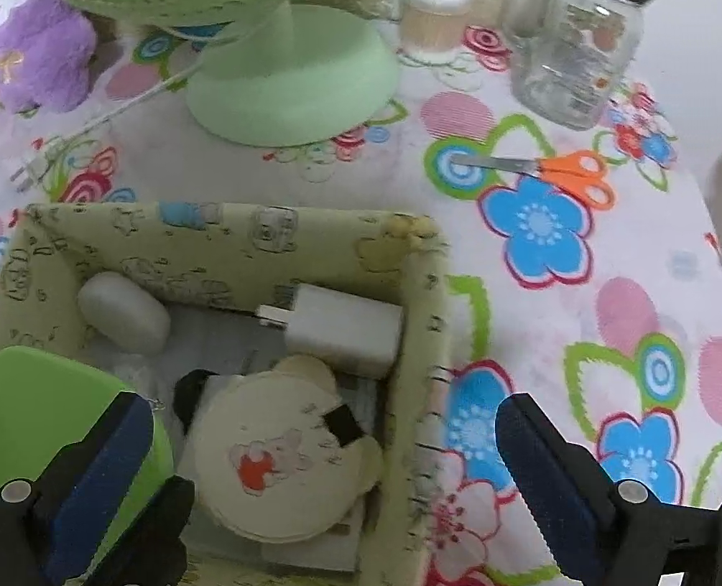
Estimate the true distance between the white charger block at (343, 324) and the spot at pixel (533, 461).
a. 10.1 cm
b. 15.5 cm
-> a. 10.1 cm
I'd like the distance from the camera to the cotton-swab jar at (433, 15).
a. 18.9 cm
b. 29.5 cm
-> b. 29.5 cm
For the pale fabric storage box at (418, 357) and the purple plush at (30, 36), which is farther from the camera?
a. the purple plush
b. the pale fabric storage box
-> a. the purple plush
